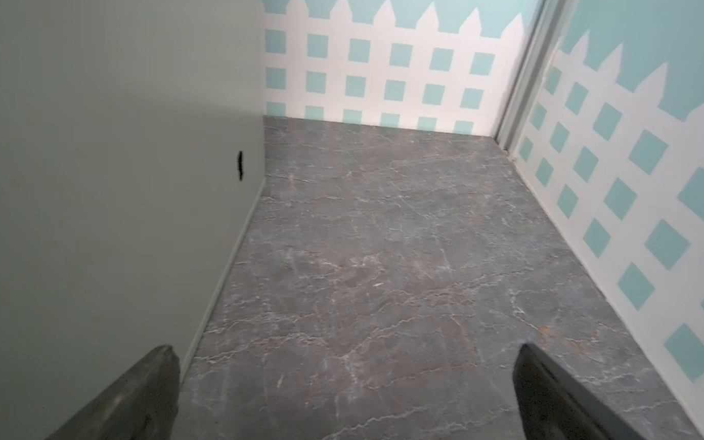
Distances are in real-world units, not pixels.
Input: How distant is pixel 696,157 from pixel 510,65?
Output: 270mm.
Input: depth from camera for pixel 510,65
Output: 482mm.
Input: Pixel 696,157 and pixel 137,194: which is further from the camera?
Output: Pixel 696,157.
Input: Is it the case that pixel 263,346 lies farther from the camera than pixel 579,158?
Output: No.
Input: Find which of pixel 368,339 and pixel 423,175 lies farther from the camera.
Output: Pixel 423,175.
